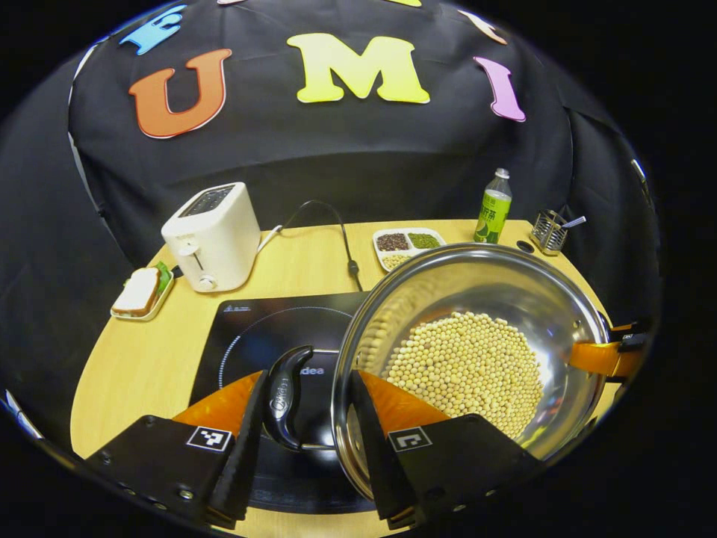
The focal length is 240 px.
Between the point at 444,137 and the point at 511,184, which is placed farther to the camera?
the point at 511,184

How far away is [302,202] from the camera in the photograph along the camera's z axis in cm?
58.4

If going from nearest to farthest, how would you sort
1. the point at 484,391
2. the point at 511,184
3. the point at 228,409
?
the point at 228,409
the point at 484,391
the point at 511,184

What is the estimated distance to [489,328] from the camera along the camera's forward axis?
207 millimetres

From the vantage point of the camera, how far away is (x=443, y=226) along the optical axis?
0.558m

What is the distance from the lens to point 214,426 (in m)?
0.062

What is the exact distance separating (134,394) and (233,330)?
0.216 m

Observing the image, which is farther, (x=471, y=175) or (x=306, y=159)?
(x=471, y=175)

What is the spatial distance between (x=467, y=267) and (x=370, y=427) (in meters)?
0.172

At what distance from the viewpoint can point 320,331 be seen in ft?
0.895

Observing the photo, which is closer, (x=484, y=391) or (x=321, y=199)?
(x=484, y=391)

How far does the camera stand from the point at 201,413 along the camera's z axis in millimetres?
68

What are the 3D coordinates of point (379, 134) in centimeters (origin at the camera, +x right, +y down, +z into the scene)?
(6.5, -37.2, 49.9)

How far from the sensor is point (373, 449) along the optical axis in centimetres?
6.5

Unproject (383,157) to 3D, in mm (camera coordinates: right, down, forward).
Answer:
(74, -318, 542)

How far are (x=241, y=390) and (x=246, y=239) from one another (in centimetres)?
37.2

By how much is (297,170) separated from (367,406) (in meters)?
0.569

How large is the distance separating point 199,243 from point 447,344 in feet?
1.164

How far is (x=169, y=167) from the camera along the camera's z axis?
0.413 metres

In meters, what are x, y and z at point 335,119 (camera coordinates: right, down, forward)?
(-0.035, -0.397, 0.454)

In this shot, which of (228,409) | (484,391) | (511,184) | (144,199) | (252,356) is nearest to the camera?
(228,409)

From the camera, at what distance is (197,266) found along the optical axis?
32.2 cm

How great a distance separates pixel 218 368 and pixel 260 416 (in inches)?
7.02
